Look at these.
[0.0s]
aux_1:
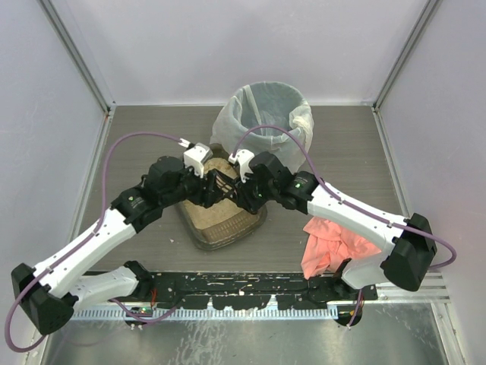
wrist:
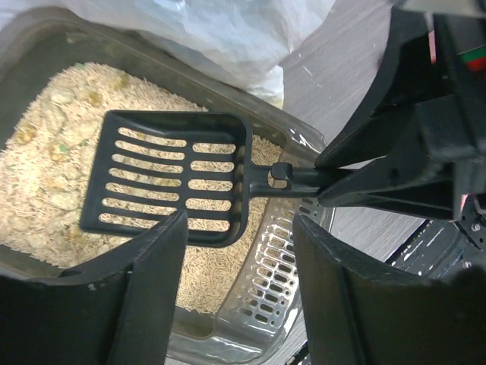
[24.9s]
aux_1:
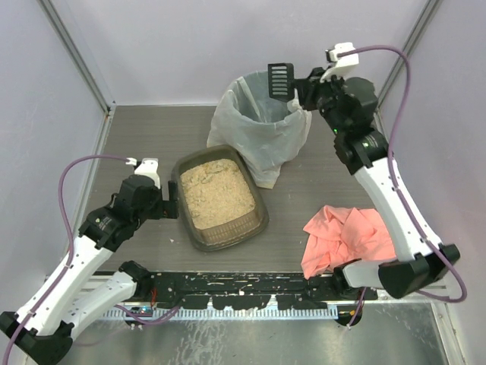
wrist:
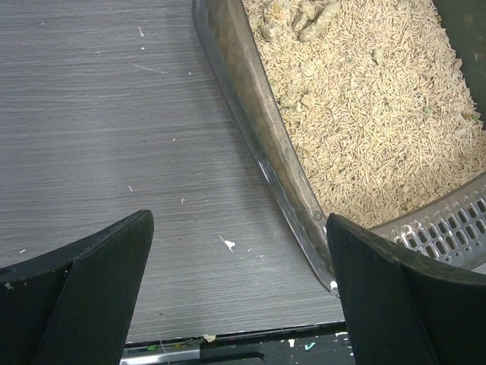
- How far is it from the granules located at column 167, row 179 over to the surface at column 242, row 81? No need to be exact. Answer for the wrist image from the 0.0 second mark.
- 13cm.
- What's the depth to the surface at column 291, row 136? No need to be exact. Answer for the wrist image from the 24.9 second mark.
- 31cm.
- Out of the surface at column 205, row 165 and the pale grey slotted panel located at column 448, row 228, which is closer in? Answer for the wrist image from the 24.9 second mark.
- The pale grey slotted panel located at column 448, row 228.
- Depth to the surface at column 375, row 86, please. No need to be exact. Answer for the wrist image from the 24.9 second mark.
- 31cm.
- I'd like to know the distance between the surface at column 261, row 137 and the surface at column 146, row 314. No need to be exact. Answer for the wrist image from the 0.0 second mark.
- 30cm.
